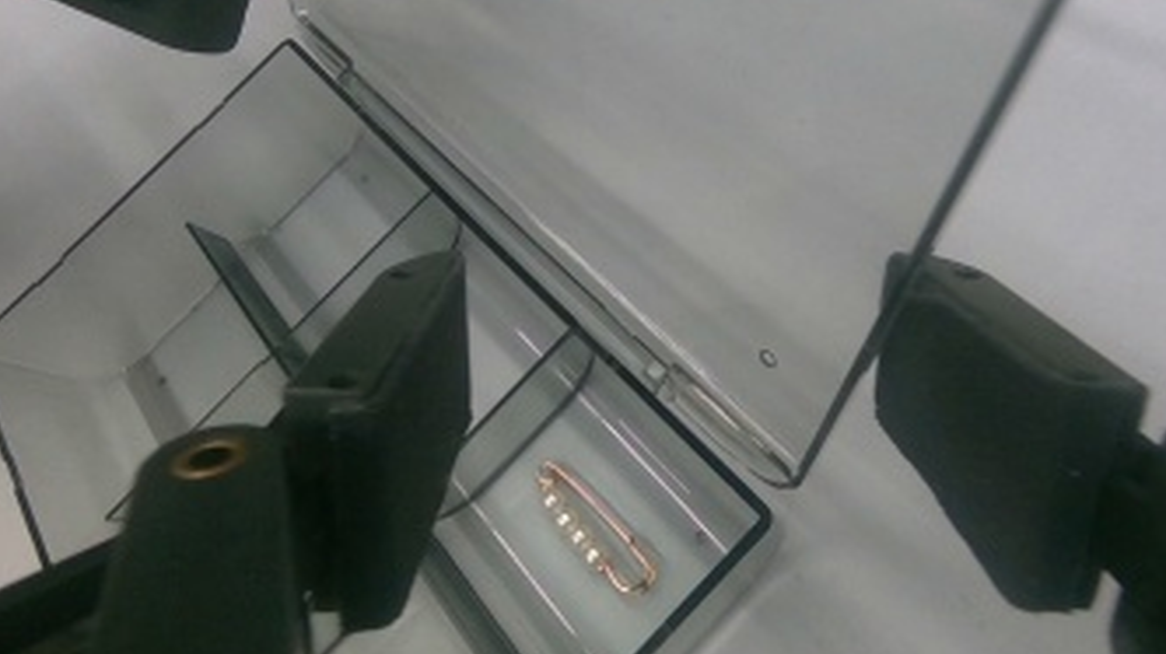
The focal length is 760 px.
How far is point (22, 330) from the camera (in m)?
0.209
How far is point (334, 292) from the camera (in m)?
0.227
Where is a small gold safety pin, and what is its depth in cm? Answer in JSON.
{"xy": [554, 473], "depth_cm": 18.7}
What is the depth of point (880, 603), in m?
0.156
